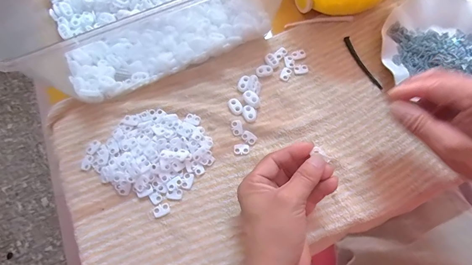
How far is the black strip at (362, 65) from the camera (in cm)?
38.8
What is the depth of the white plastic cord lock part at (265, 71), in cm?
38.5
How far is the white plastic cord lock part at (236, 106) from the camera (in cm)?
37.0
